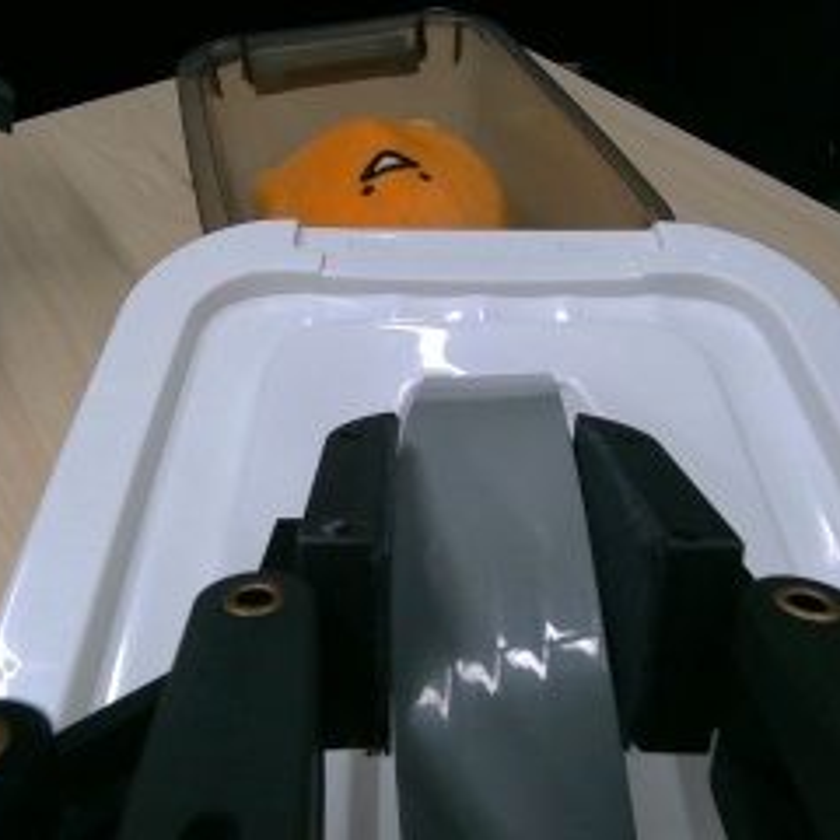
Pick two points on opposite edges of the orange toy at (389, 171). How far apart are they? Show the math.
True size: about 10.9 cm
Endpoints: (274, 171), (488, 171)
Size in pixels = 488 - 274 = 214 px
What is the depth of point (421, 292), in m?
0.172
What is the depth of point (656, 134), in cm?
57.4
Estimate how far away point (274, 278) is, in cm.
17.5
